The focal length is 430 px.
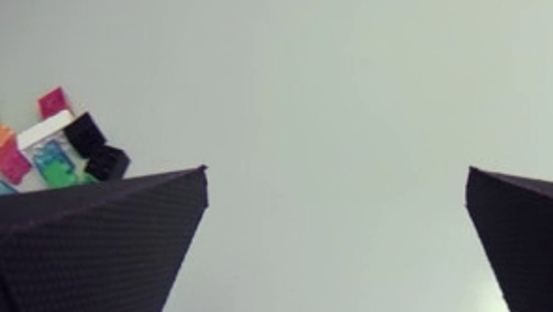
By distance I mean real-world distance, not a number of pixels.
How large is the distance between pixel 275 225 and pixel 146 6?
0.327 metres

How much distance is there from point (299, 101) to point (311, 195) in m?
0.096

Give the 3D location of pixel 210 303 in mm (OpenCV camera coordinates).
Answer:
(-52, 112, 307)

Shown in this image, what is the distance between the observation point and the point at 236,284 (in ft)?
1.028

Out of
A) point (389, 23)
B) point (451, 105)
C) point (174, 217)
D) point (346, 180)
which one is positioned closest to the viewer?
point (174, 217)

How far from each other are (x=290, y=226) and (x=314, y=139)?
0.276 feet

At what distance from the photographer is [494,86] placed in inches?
14.91

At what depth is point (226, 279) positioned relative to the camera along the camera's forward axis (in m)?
0.316

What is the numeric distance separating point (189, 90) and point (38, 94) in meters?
0.192

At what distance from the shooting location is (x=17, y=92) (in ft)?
1.448

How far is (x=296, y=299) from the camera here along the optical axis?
0.303 metres

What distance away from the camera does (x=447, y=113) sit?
370mm

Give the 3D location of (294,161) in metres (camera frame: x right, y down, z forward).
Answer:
(0.015, 0.005, 0.363)

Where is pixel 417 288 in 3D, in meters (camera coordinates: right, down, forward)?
(0.100, 0.102, 0.295)

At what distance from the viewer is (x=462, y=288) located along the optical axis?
0.289m

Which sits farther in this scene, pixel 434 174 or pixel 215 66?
pixel 215 66

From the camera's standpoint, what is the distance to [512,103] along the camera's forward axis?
1.201 feet

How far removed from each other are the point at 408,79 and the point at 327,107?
0.280 feet

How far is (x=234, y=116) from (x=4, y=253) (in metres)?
0.348

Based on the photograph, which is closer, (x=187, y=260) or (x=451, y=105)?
(x=187, y=260)

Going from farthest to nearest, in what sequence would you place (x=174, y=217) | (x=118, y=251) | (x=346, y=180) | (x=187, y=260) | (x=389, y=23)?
(x=389, y=23) → (x=346, y=180) → (x=187, y=260) → (x=174, y=217) → (x=118, y=251)

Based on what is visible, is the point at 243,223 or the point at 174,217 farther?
the point at 243,223

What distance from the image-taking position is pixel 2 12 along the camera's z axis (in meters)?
0.535
